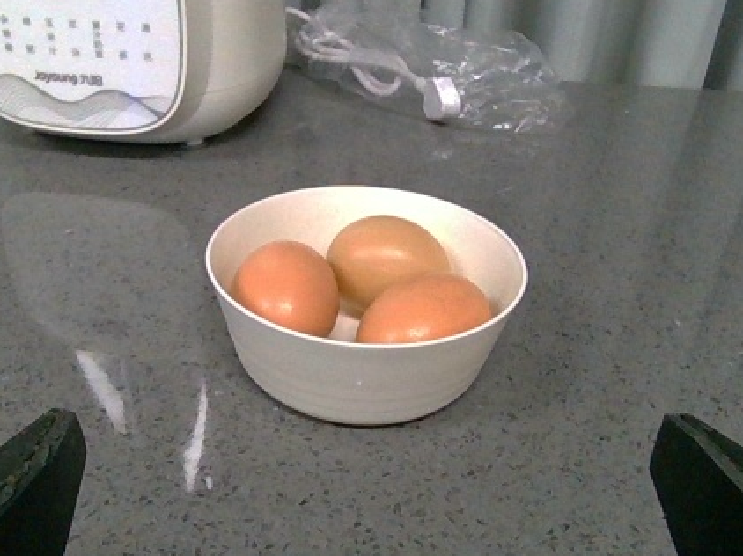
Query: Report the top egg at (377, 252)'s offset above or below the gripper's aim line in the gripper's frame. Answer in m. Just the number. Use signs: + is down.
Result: 0.062
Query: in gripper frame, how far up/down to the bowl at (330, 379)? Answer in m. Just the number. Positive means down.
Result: 0.074
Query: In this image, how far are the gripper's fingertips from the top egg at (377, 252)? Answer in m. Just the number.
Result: 0.182
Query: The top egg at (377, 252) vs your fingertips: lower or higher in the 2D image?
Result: higher
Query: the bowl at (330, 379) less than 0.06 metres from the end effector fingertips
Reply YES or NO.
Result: NO
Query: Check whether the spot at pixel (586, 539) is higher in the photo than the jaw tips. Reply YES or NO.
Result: NO
